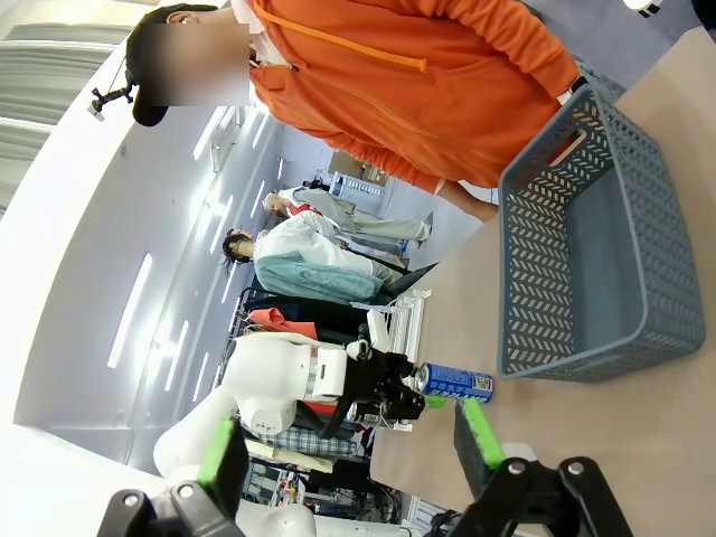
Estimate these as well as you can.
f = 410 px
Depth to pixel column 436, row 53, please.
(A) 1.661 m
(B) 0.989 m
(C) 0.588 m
(C) 0.588 m
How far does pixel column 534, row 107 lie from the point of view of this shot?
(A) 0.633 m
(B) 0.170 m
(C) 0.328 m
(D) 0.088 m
(A) 0.633 m
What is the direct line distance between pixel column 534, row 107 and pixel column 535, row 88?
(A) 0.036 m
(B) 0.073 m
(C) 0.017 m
(A) 0.036 m
